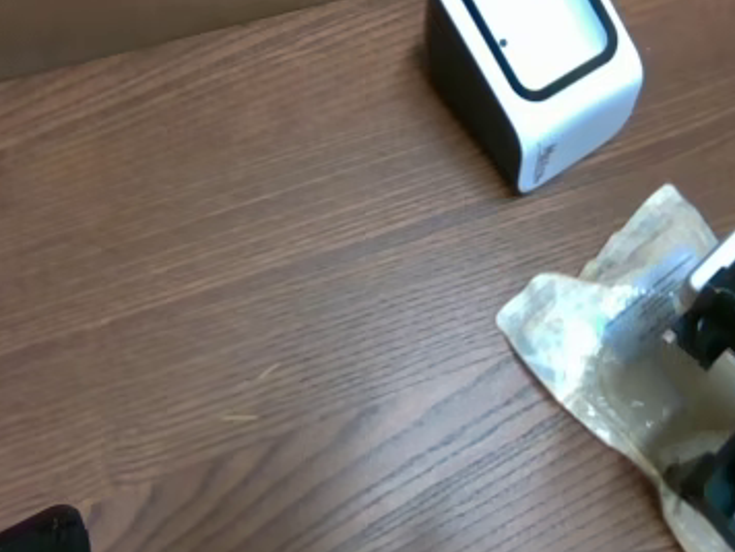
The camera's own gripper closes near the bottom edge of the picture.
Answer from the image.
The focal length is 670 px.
L/R offset from the gripper to the white barcode scanner @ (535, 65) = right 5.3 centimetres
EE-frame vertical error the white barcode scanner @ (535, 65) = up 3.2 centimetres
the white barcode scanner @ (535, 65) forward separation from fingertips along the approach axis = 30.2 centimetres
